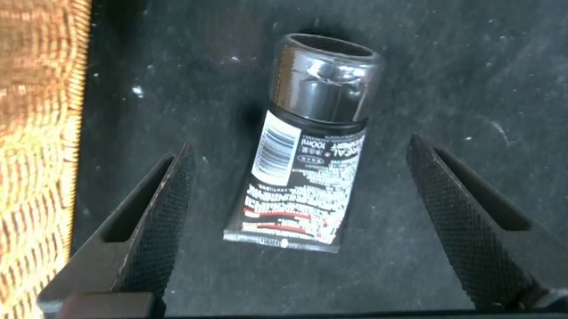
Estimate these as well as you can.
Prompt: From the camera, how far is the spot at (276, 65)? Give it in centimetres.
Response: 12.2 cm.

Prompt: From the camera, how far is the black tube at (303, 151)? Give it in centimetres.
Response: 12.9 cm.

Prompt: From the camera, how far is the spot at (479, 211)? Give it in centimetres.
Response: 8.0 cm.

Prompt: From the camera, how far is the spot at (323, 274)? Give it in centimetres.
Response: 20.1 cm.

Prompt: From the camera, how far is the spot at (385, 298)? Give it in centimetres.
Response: 20.8 cm.

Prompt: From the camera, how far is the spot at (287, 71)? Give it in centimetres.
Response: 11.6 cm.

